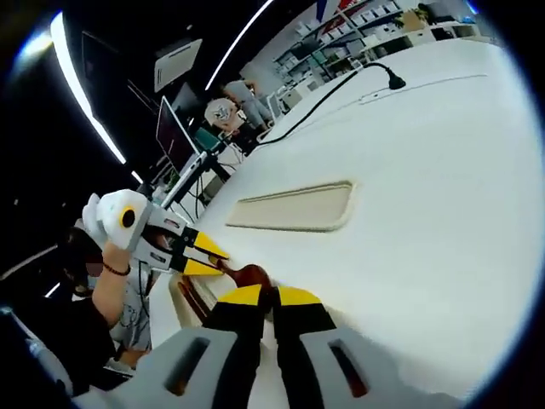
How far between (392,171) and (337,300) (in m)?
0.113

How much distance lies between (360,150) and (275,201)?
0.418 ft

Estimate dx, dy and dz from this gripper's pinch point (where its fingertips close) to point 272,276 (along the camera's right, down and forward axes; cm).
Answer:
(-1.0, 0.8, 2.1)

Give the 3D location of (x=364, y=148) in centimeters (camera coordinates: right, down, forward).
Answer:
(10.8, -6.4, 17.7)

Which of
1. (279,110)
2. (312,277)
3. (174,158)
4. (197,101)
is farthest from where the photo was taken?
(279,110)

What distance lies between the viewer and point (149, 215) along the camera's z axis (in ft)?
0.664

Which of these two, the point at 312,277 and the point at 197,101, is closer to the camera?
the point at 312,277

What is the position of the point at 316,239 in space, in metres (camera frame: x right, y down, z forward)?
(0.038, 0.029, 0.143)

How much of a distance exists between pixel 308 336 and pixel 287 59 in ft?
18.319

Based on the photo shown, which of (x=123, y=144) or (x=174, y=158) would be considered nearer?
(x=174, y=158)

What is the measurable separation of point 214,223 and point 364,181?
0.304 metres

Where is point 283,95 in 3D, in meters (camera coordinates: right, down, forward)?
(0.241, -1.942, 2.745)

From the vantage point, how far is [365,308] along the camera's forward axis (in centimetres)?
7.7

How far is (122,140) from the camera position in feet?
8.959

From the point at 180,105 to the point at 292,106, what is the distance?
6.697 ft

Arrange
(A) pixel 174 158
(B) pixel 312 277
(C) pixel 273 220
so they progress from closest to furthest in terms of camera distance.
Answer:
1. (B) pixel 312 277
2. (C) pixel 273 220
3. (A) pixel 174 158

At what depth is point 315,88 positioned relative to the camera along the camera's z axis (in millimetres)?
2817

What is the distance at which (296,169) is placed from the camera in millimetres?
263

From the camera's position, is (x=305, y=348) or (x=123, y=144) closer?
(x=305, y=348)

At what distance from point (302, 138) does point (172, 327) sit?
41.8cm

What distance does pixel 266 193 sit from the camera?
0.915 ft

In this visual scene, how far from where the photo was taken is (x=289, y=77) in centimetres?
424.4

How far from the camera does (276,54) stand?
149.81 inches

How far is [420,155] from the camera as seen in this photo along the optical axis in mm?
111

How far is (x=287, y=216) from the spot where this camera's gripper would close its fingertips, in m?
0.081

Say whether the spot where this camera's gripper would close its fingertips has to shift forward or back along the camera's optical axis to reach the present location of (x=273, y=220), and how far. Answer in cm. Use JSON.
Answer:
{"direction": "forward", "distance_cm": 8.3}

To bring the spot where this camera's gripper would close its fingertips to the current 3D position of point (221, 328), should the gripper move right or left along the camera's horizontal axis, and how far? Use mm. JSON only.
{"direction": "left", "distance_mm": 31}
